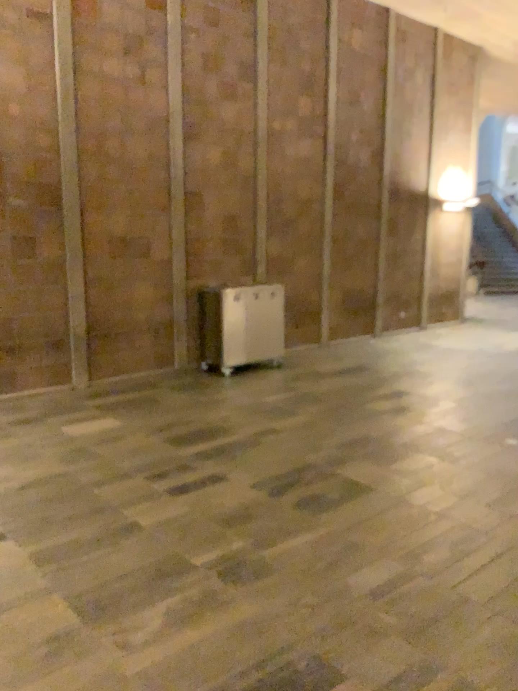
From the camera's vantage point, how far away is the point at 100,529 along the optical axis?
313 centimetres

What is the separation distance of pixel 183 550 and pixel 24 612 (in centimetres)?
78

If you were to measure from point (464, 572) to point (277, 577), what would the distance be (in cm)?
89

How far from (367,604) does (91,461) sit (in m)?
2.26

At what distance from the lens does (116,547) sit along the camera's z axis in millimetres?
2939

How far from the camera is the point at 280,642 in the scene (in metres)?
2.26

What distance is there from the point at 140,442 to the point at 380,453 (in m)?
1.80

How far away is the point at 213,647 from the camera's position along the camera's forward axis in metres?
2.23

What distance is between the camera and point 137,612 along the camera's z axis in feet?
8.00

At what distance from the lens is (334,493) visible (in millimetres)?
3578

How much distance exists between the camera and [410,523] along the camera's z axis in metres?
3.22

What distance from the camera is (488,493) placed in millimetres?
3600

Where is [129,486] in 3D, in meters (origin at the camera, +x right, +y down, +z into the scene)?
(-0.82, 0.90, 3.67)

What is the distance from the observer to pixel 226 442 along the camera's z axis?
447 centimetres

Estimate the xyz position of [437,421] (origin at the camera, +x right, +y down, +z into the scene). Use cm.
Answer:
(150, 66, 491)

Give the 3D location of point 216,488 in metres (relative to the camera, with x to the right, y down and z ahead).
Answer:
(-0.28, 0.91, 3.65)
